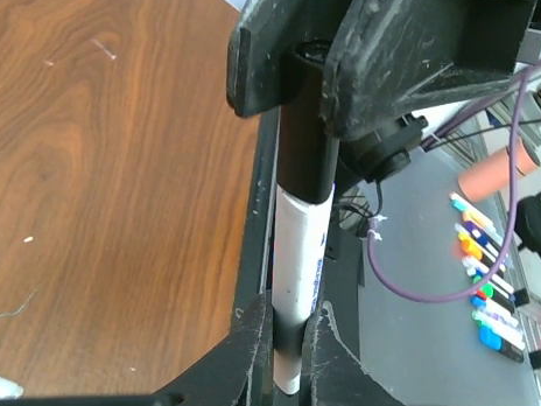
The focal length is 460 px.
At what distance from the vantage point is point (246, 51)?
0.073 m

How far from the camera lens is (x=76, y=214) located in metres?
0.348

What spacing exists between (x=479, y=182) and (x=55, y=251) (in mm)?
727

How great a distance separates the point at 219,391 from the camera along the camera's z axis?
0.074 m

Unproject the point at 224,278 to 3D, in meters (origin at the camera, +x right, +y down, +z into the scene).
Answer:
(-0.040, 0.066, 0.401)

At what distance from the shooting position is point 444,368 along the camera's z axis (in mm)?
530

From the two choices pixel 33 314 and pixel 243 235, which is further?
pixel 243 235

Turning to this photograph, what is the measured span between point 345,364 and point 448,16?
76mm

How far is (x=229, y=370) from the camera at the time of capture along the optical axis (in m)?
0.085

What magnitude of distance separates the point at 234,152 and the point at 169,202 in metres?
0.114

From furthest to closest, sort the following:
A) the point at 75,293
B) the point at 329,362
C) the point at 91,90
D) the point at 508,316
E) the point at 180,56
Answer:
the point at 508,316
the point at 180,56
the point at 91,90
the point at 75,293
the point at 329,362

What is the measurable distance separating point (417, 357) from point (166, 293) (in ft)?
1.030

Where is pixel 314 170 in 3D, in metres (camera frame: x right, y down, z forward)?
(0.009, -0.006, 0.088)

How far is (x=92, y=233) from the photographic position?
34.8 centimetres

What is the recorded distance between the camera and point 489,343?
609 millimetres

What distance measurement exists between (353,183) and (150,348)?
0.272 m

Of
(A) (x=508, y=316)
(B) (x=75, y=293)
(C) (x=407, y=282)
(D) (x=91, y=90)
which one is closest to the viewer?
(B) (x=75, y=293)

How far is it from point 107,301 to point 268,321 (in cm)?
24.3

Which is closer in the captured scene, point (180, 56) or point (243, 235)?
point (243, 235)

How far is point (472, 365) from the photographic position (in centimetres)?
57.2

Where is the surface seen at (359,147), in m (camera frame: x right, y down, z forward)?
(0.090, -0.056, 0.457)

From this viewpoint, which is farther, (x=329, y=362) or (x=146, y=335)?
(x=146, y=335)

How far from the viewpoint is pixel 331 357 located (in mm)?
90
